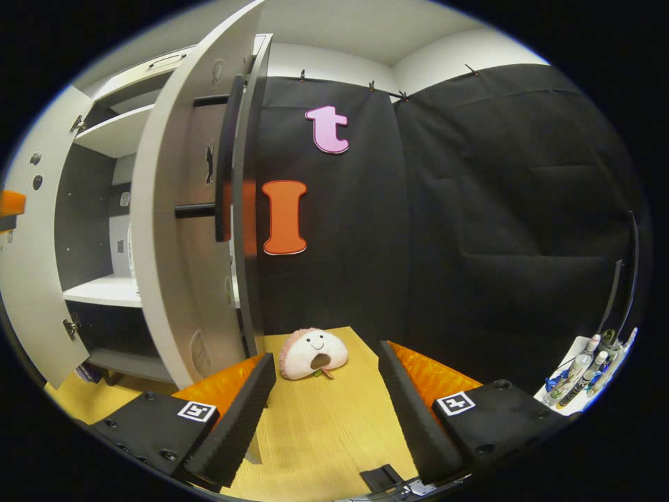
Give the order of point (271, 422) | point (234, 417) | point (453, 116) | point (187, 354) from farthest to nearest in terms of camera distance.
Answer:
point (453, 116)
point (271, 422)
point (187, 354)
point (234, 417)

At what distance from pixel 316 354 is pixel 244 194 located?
19.76 inches

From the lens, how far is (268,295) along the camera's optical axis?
78.9cm

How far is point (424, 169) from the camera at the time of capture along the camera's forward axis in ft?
2.792

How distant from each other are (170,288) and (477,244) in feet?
2.841

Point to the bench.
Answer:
(325, 433)

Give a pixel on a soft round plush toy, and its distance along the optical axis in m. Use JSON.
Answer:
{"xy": [313, 354], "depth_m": 0.553}

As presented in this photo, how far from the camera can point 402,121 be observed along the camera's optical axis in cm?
89.5

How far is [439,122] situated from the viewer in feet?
2.446

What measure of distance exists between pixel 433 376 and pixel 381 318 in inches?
36.06

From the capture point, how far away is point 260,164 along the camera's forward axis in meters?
0.714

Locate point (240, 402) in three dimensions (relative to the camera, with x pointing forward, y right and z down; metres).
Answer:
(0.073, -0.042, 0.079)

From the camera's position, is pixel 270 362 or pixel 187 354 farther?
pixel 270 362

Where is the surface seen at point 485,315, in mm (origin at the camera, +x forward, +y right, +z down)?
(661, 571, 266)

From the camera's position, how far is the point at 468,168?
2.269 feet

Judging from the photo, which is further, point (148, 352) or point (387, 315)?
point (387, 315)

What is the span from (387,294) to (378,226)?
33.3 cm

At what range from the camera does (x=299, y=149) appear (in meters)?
0.752

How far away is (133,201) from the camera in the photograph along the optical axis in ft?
0.249
